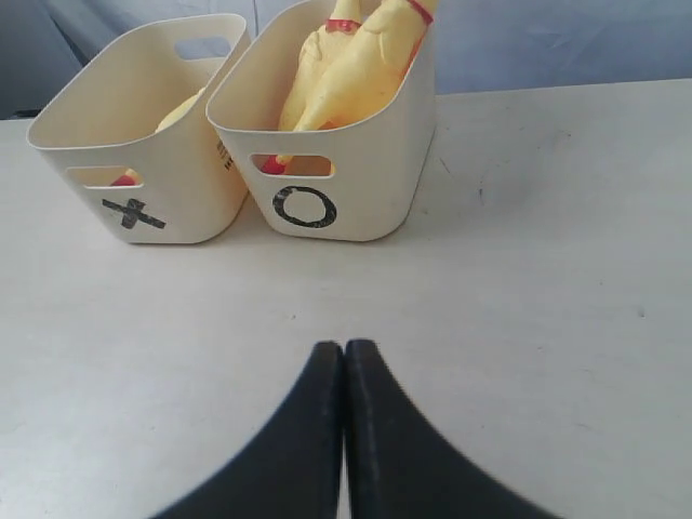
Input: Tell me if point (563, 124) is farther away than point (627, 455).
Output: Yes
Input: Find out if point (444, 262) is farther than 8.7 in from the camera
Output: Yes
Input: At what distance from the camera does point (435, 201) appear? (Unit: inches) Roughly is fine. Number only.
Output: 21
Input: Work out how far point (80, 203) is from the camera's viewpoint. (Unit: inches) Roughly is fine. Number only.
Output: 27
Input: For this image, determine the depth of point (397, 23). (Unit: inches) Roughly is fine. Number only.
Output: 18
